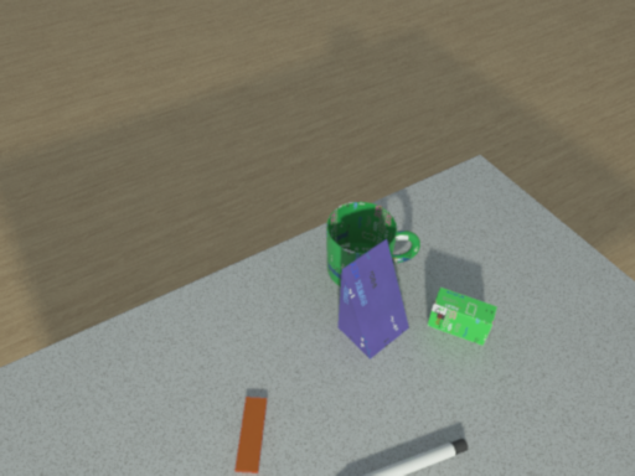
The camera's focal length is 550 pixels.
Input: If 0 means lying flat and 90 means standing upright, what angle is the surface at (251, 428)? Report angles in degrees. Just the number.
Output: 0
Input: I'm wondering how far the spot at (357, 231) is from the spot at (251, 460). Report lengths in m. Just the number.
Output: 0.267
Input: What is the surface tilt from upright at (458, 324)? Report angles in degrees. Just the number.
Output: 0
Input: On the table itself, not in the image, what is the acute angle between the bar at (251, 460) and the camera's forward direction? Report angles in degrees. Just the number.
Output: 2
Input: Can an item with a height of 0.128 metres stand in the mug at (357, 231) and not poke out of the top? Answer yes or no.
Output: no
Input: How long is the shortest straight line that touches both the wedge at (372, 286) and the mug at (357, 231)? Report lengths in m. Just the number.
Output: 0.010
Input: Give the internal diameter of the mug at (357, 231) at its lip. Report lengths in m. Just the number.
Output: 0.070
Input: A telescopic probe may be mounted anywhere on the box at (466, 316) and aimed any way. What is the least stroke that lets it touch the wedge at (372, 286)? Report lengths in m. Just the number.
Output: 0.019
